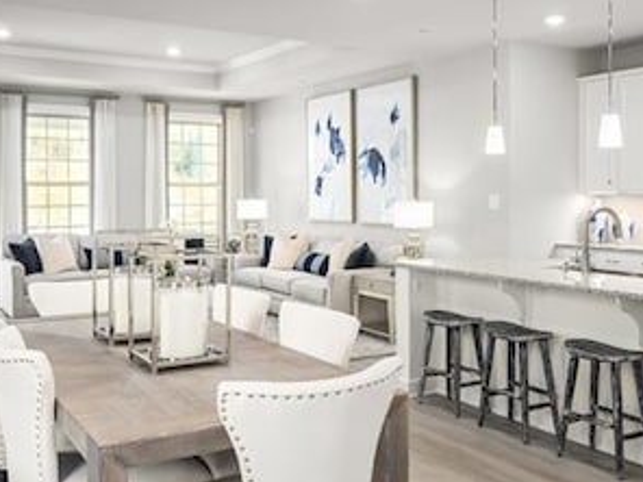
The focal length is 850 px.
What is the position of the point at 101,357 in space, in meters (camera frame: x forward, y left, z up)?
(2.90, 0.75, -0.40)

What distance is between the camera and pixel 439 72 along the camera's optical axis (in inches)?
309

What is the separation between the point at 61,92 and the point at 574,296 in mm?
7613

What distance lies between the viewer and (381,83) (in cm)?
863

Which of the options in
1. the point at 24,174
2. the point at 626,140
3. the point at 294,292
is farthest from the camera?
the point at 24,174

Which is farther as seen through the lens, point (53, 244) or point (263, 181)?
point (263, 181)

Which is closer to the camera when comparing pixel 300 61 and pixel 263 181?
pixel 300 61

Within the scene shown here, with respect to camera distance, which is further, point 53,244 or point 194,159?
point 194,159

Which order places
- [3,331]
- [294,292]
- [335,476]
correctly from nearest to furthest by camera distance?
[335,476], [3,331], [294,292]

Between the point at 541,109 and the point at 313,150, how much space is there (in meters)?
3.37

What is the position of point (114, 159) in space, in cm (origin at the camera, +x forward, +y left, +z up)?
(1053, 252, 97)

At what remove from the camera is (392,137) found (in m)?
8.45

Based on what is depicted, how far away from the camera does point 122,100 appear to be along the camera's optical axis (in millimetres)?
10716

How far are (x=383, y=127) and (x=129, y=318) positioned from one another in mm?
5983

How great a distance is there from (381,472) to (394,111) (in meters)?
6.32

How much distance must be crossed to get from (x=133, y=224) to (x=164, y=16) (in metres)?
5.02

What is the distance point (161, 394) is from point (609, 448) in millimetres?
2756

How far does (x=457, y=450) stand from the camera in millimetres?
4374

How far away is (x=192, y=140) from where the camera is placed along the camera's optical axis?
1118 centimetres

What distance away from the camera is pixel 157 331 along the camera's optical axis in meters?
2.63

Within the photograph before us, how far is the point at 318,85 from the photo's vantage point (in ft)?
32.5

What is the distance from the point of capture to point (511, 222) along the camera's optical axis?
6984mm

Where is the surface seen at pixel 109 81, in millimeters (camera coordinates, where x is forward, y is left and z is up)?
(9883, 2395, 1786)
